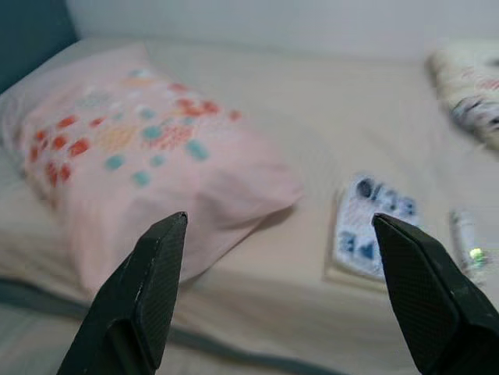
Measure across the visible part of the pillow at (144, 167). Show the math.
Real size ≈ 32.1 cm
Opposite edges: (64, 226), (224, 109)
Size in the image = sqrt((224 - 64)^2 + (226 - 109)^2) = 198 px
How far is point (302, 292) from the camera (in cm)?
49.5
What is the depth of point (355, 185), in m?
0.561
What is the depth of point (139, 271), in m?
0.076
